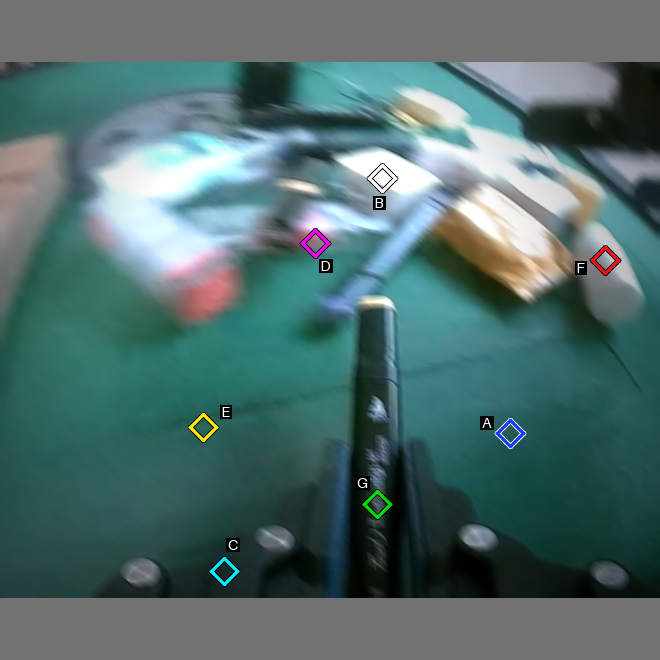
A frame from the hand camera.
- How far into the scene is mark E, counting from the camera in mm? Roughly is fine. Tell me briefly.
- I'd say 163 mm.
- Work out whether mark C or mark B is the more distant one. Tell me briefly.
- Mark B is further away.
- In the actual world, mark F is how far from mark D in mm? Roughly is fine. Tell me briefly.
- Around 174 mm.
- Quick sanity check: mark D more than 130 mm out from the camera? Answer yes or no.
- yes
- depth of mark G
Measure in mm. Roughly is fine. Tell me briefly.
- Its depth is about 96 mm.
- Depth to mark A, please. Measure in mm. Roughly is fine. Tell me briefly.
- I'd say 176 mm.
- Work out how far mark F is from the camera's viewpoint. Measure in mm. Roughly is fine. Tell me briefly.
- Depth: 225 mm.
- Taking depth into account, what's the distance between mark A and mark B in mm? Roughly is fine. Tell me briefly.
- The distance is about 167 mm.
